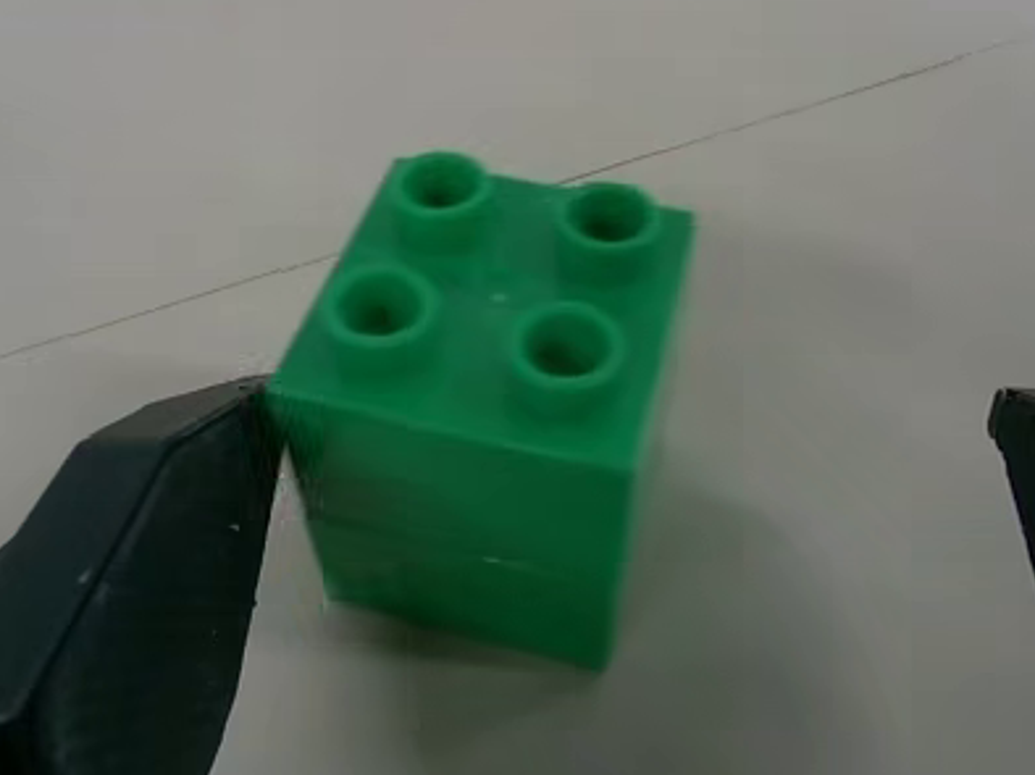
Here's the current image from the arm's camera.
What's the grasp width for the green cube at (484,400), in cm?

about 3.4 centimeters

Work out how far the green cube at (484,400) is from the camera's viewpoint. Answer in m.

about 0.093 meters

